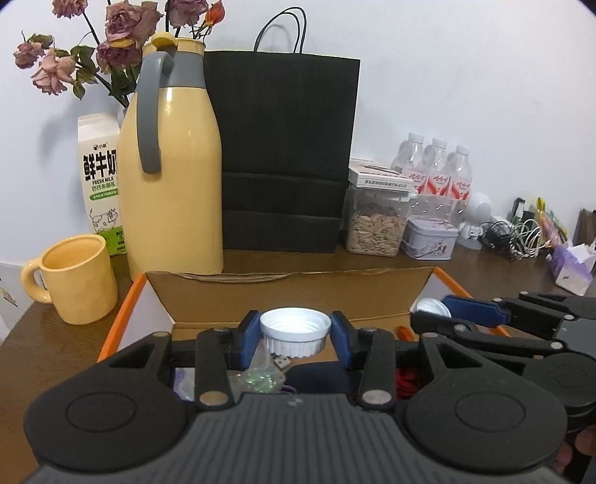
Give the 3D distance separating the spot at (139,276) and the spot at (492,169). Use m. Roughly 0.770 meters.
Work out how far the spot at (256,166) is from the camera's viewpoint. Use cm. Roughly 42.2 centimeters.
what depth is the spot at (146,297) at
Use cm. Roughly 23.0 centimeters.
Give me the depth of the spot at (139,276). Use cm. Roughly 23.4 centimeters.
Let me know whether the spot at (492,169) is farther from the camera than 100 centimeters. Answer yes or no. No.
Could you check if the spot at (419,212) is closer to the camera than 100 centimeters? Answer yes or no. Yes.
